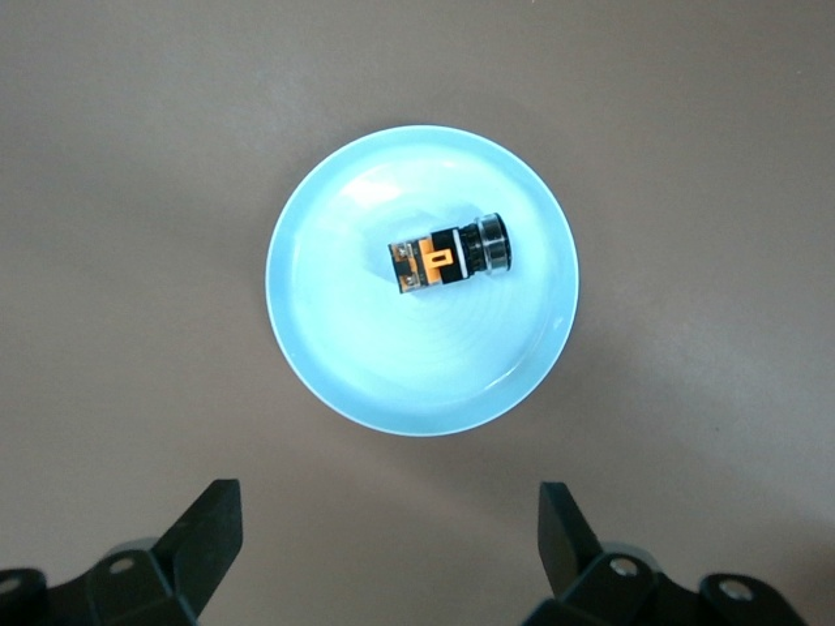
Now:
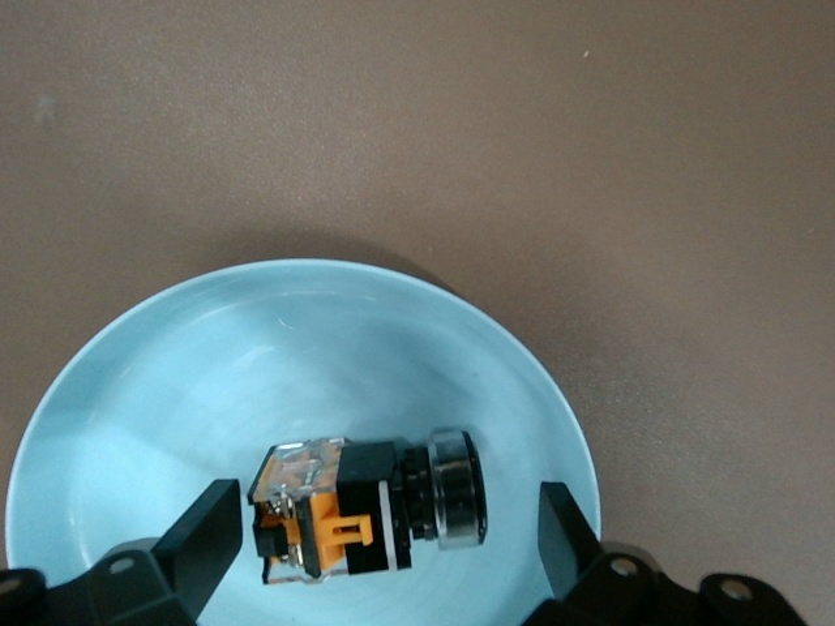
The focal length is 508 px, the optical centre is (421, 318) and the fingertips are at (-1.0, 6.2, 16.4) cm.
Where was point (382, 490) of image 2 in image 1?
[455, 234]
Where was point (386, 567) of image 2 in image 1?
[463, 278]
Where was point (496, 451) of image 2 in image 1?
[516, 232]
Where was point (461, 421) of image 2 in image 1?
[494, 212]
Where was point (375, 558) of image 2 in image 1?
[455, 274]
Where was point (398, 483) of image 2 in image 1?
[463, 233]
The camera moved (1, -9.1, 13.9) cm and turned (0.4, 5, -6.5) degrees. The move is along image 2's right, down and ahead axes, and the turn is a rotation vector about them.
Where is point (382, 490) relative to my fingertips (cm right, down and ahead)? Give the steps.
Same point in image 1: (455, 234)
Lens distortion: small
With the camera's turn undone = (455, 234) rotated by (-0.4, -5, 6.5) degrees = (420, 240)
Shift in y = 240 - 490 = -250 px
Pixels from centre = 240 - 318 = -78 px
Depth = (focal length · move down - pixels from centre · move ahead) / shift = (508 · (-9.1) - (-78) · 13.9) / (-250) = (-4622.8 - (-1084.2)) / (-250) = -3538.6 / (-250) = 14.2 cm
Right of the camera = (x - centre x) · depth / focal length = (382 - 421) · 14.2 / 508 = -1.1 cm
Down from the camera = (y - centre y) · depth / focal length = (490 - 318) · 14.2 / 508 = 4.8 cm
From the fingertips = (right, down, depth) - fingertips = (-1.1, 4.8, 14.2) - (-1.0, 6.2, 16.4) = (-0.1, -1.4, -2.2) cm
Between the fingers? maybe
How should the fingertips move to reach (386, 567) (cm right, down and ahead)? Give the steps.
Same point in image 1: (463, 278)
Lens distortion: small
With the camera's turn undone = (463, 278) rotated by (-0.4, -5, 6.5) degrees = (423, 284)
Shift in y = 284 - 567 = -283 px
Pixels from centre = 284 - 318 = -34 px
Depth = (focal length · move down - pixels from centre · move ahead) / shift = (508 · (-9.1) - (-34) · 13.9) / (-283) = (-4622.8 - (-472.6)) / (-283) = -4150.2 / (-283) = 14.7 cm
Right of the camera = (x - centre x) · depth / focal length = (386 - 421) · 14.7 / 508 = -1.0 cm
Down from the camera = (y - centre y) · depth / focal length = (567 - 318) · 14.7 / 508 = 7.2 cm
From the fingertips = (right, down, depth) - fingertips = (-1.0, 7.2, 14.7) - (-1.0, 6.2, 16.4) = (0.0, 1.0, -1.7) cm
Between the fingers? yes
